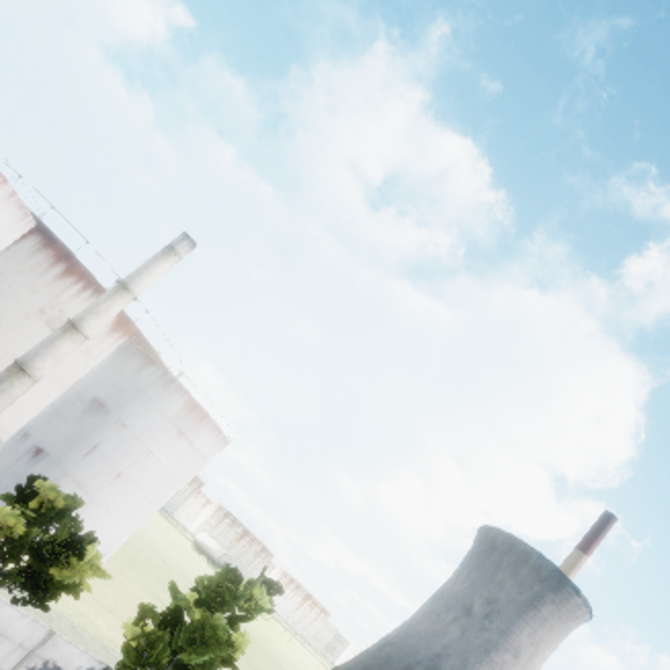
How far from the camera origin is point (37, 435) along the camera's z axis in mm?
55417

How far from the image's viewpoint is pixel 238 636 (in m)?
26.8

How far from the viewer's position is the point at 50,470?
53.5 meters

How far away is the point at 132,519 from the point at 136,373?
12.5 metres

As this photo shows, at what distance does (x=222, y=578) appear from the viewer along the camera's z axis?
26.8 metres

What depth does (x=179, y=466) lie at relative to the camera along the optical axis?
190ft

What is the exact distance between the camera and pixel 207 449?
59754 millimetres

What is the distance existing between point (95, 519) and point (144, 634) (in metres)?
32.3

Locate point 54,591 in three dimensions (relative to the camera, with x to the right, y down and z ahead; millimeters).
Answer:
(-10813, 10101, 25149)

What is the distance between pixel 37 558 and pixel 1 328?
214ft

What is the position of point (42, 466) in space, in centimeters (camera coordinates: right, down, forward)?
(-2315, 1098, 5357)

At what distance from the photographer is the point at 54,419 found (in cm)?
5620

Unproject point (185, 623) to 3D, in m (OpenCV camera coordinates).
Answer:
(-6.34, 12.43, 26.87)

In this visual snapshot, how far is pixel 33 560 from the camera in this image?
2473 centimetres

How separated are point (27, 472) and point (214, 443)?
1495cm

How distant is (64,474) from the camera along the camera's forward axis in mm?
53449

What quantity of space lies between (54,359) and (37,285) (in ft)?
125
